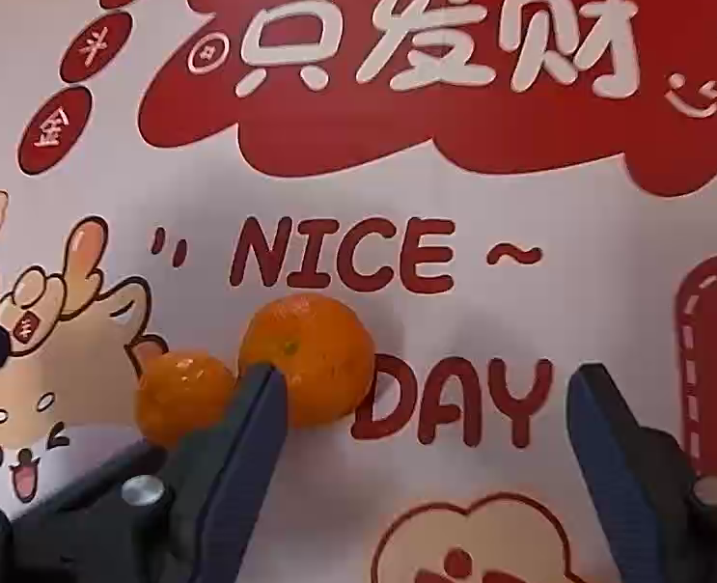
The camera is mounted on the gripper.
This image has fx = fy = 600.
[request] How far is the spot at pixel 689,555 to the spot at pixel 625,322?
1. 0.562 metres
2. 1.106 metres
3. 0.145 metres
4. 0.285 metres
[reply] 3.
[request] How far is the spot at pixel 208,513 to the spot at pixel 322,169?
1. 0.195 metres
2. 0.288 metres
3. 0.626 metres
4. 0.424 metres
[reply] 1.
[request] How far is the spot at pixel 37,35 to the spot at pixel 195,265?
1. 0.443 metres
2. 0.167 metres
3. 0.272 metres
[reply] 3.
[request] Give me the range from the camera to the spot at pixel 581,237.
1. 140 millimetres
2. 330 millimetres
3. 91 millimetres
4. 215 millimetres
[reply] 4.
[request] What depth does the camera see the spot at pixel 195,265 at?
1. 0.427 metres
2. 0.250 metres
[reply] 2.
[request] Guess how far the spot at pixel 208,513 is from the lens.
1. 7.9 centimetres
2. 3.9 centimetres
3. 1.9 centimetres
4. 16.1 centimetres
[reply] 1.
